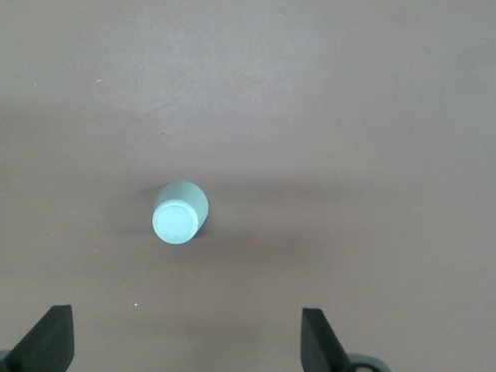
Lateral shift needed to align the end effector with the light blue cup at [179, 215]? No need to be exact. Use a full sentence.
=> The left/right gap between the gripper fingers and the light blue cup at [179, 215] measures 3 cm left.
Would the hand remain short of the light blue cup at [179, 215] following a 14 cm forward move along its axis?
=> Yes.
